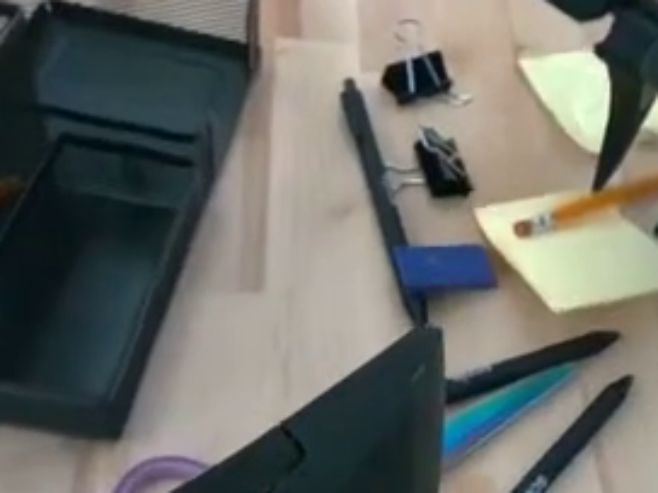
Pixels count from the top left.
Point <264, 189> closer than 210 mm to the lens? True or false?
false

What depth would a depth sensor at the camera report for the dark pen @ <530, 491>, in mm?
288 mm

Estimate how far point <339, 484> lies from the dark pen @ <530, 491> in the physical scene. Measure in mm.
246 mm

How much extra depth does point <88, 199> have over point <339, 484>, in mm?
285 mm

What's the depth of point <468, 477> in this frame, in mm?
300 mm

